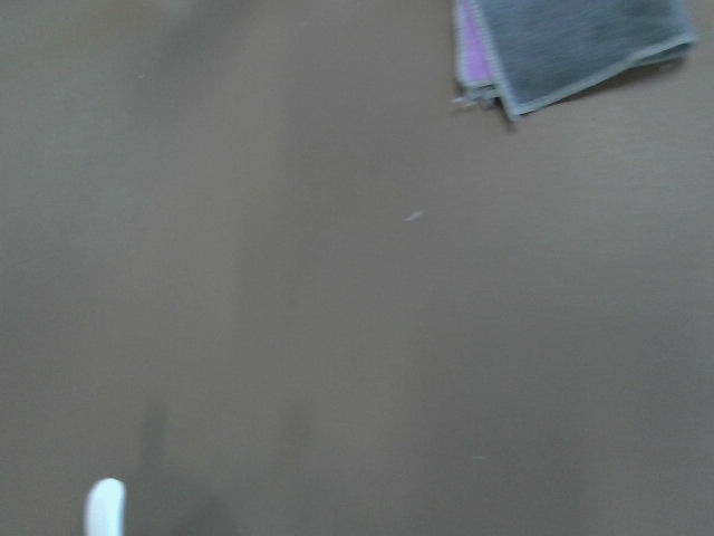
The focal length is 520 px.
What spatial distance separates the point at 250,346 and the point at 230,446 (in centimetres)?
6.1

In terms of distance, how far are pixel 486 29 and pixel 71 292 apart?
1.137 ft

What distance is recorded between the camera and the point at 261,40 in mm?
396

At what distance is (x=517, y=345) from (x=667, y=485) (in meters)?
0.095

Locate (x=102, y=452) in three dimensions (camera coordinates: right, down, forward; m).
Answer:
(-0.170, 0.123, 0.341)

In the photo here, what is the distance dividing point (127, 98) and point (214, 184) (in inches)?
4.94

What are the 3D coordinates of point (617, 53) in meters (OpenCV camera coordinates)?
(0.153, -0.126, 0.304)

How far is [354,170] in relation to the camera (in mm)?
342

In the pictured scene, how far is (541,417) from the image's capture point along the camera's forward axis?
0.889ft

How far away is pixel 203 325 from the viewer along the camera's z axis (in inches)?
13.54

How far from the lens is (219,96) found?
15.49 inches

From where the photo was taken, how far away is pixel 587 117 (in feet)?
1.004

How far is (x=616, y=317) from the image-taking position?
0.273 m

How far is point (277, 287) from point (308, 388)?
0.224 ft

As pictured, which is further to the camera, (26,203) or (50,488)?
(26,203)

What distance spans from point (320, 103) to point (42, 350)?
0.271m

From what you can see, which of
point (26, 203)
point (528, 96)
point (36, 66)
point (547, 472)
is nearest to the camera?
point (547, 472)

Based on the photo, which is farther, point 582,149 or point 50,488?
point 50,488

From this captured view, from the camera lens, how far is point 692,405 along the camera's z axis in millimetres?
253

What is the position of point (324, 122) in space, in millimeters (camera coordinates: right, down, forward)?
(-24, -100, 359)

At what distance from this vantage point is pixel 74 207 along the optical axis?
1.333 feet

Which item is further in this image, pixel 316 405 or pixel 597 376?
pixel 316 405

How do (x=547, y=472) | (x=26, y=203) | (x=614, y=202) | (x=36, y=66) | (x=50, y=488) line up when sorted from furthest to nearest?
(x=36, y=66) → (x=26, y=203) → (x=50, y=488) → (x=614, y=202) → (x=547, y=472)
